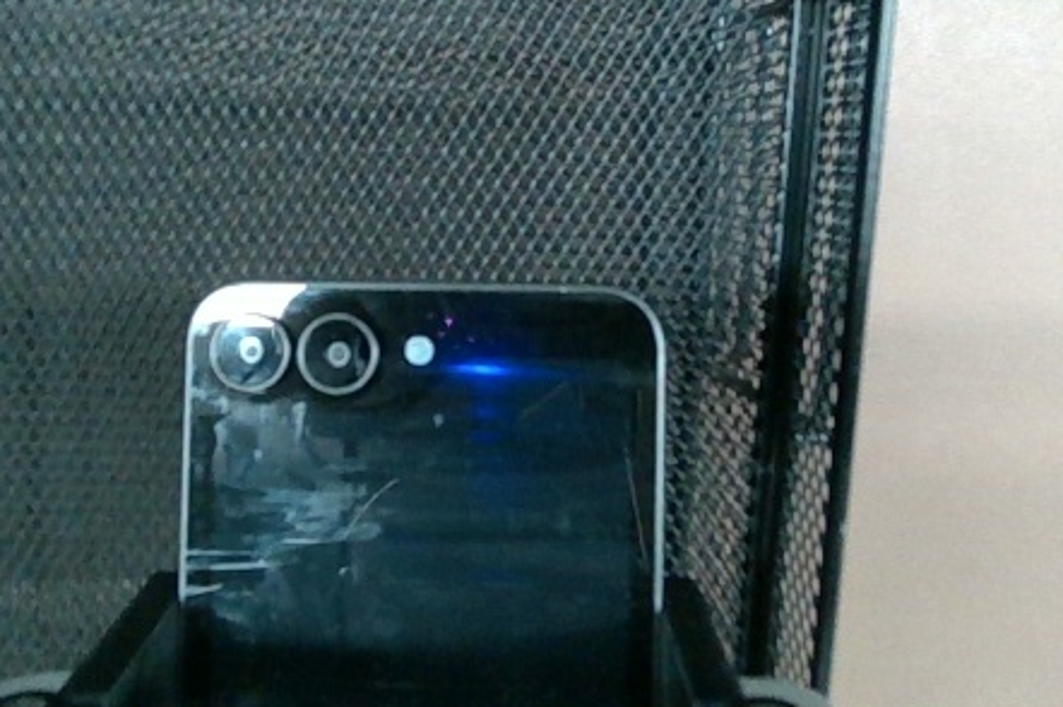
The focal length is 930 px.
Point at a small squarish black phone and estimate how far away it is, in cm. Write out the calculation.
Pixel: (422, 515)
Opposite edges: (180, 562), (661, 570)
Apparent size = sqrt((661 - 180)^2 + (570 - 562)^2) = 481 px
True size: about 7.6 cm
Distance = focal length * true size / apparent size = 930 * 7.6 / 481 = 14.7 cm
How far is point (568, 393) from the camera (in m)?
0.150
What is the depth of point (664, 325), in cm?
29.0
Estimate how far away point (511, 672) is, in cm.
14.5
